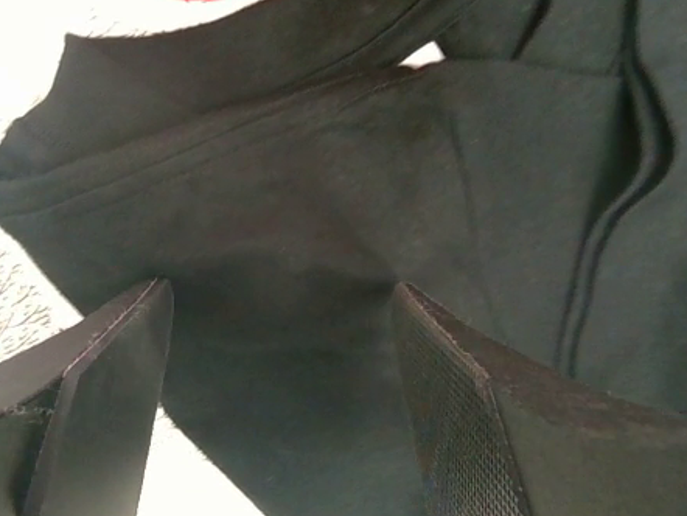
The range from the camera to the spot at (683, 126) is 7.0 inches.
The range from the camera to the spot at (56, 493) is 3.0 inches.
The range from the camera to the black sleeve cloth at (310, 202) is 6.1 inches.
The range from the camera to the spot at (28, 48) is 5.7 inches.
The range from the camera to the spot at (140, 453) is 4.8 inches.
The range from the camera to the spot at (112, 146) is 5.8 inches.
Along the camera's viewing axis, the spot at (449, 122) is 6.4 inches out.
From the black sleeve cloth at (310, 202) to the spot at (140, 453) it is 2.8 inches.
